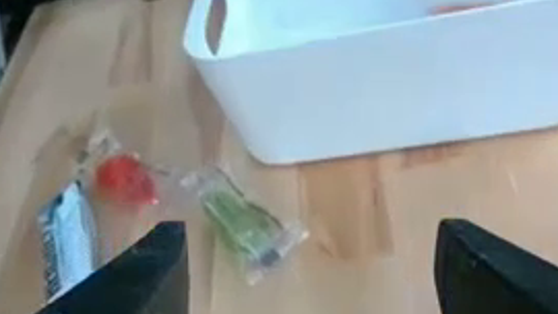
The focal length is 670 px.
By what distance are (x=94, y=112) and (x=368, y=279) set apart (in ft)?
0.776

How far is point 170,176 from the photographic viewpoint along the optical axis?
1.248 feet

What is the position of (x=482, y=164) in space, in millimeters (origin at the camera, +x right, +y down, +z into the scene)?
(97, 3, 324)

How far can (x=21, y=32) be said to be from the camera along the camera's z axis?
1.845 ft

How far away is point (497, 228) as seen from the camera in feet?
0.974

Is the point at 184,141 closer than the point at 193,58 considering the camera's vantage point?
No

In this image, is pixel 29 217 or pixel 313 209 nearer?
pixel 313 209

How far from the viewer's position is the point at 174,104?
0.428 meters

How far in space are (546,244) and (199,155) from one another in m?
0.191

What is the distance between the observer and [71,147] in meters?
0.427

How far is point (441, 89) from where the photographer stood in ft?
1.002

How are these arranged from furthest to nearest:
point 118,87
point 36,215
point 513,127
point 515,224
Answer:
point 118,87, point 36,215, point 513,127, point 515,224

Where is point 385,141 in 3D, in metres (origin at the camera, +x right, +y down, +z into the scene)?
(0.052, -0.008, 0.335)

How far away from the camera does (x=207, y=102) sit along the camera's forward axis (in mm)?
420

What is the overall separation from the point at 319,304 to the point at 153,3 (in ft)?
1.066

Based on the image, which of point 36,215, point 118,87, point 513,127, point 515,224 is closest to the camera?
point 515,224

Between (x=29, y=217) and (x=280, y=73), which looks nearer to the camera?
(x=280, y=73)

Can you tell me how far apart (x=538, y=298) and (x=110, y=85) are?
1.368 feet

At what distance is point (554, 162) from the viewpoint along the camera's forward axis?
31.3 cm

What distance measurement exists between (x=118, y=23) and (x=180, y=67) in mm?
99

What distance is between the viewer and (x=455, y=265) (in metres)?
0.100

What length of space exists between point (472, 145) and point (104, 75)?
267 millimetres

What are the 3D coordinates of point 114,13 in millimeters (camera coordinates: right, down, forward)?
(-133, -117, 540)
